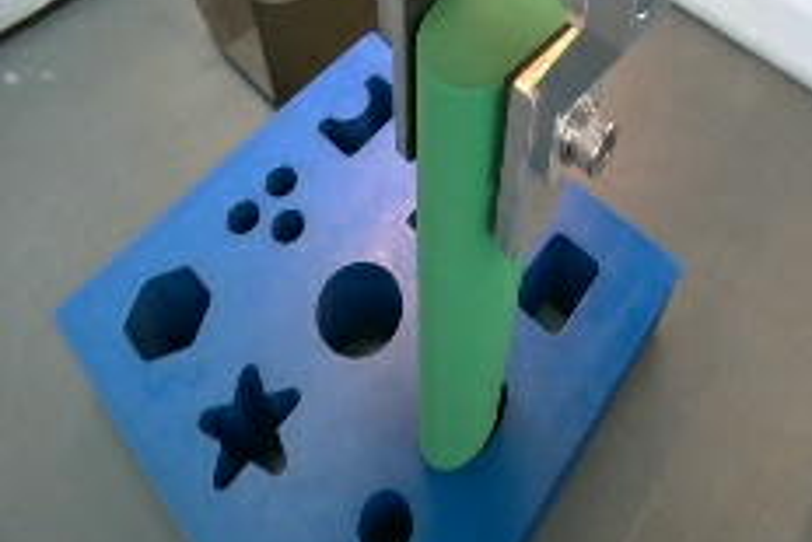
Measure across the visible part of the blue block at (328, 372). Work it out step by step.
Real size ≈ 22.9 cm
Opposite edges: (146, 236), (533, 524)
Apparent size = √((533 − 146)² + (524 − 236)²) = 482 px
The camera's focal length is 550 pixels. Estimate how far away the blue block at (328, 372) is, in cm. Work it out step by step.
Distance = focal length × real size / apparent size = 550 × 22.9 / 482 = 26.1 cm
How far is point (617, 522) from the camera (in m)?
0.27
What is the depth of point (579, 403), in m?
0.25
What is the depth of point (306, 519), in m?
0.23
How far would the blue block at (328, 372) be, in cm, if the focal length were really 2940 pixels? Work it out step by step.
Distance = focal length × real size / apparent size = 2940 × 22.9 / 482 = 139.7 cm
